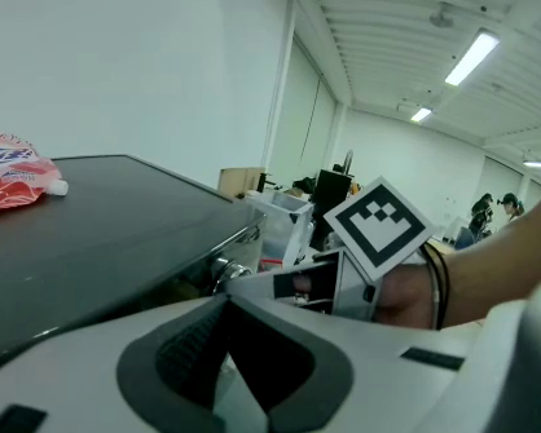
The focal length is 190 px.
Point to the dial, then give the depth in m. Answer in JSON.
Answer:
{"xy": [228, 273], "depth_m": 0.196}

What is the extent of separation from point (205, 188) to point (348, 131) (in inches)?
212.84

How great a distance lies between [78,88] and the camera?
1.244 feet

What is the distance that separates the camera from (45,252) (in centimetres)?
9.0

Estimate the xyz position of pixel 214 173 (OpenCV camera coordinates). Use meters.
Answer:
(-0.377, -0.292, 1.260)

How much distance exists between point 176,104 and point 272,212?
0.98 metres

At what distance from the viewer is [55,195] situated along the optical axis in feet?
0.52

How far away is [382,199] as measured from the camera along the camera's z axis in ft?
0.50

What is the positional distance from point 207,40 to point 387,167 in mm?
5182

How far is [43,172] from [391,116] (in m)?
5.95

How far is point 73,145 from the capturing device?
447 mm

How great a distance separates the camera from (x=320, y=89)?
307.1cm

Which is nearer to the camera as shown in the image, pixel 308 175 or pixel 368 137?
pixel 308 175

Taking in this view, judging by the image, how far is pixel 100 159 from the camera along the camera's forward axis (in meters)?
0.35

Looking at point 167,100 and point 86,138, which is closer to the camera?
point 86,138

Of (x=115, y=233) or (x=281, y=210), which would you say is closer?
(x=115, y=233)

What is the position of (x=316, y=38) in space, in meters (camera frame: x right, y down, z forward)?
(0.706, -2.182, 1.922)

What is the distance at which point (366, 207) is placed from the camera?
0.509 feet
